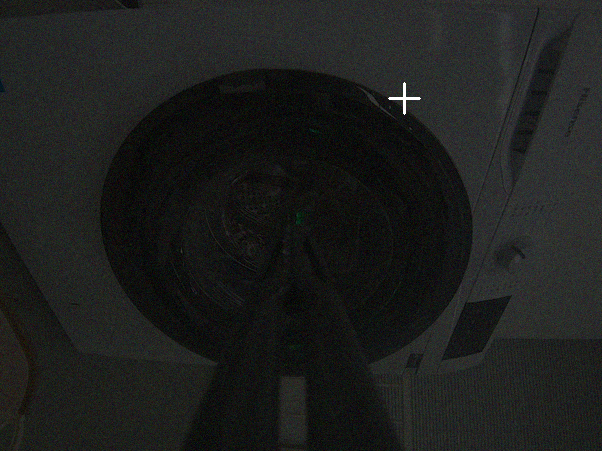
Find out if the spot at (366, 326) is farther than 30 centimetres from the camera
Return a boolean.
True
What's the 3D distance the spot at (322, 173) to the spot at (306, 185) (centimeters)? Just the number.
3.9
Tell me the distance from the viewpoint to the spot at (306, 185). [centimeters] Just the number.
44.9
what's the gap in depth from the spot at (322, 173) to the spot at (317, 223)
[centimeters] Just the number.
6.8
